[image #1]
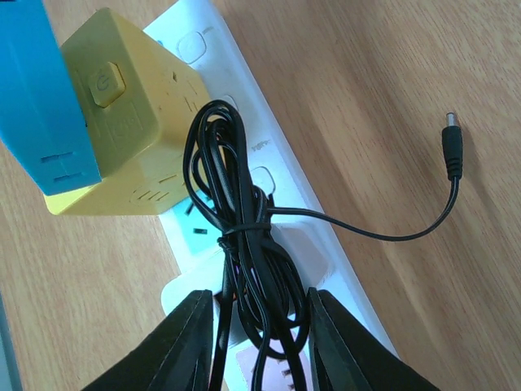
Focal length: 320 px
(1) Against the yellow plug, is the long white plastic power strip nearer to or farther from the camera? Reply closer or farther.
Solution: farther
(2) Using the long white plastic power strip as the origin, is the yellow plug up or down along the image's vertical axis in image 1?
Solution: down
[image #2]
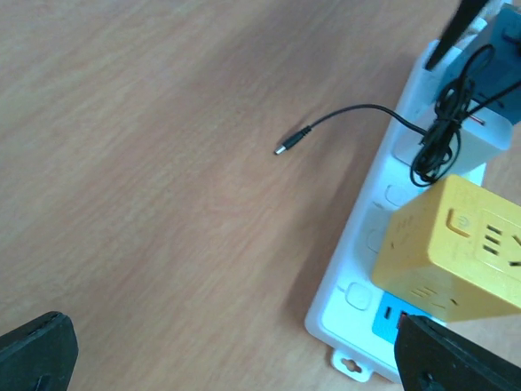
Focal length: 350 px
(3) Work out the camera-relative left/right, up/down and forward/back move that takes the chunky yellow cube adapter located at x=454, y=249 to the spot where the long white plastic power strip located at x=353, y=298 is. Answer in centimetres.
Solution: left: 3.7 cm; down: 3.6 cm; forward: 4.4 cm
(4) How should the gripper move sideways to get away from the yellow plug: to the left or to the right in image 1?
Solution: right
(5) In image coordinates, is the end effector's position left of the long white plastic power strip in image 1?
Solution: no
